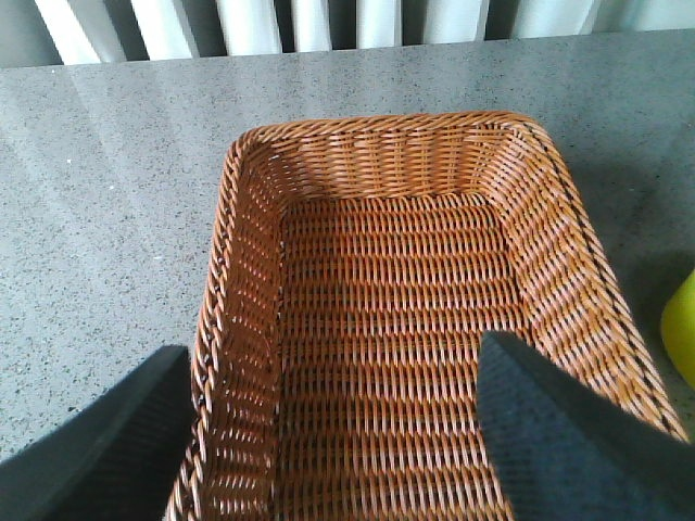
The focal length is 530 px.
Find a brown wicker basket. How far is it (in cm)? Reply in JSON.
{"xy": [244, 175], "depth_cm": 40.1}
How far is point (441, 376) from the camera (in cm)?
34.1
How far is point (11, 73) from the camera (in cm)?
59.7
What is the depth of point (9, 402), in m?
0.352
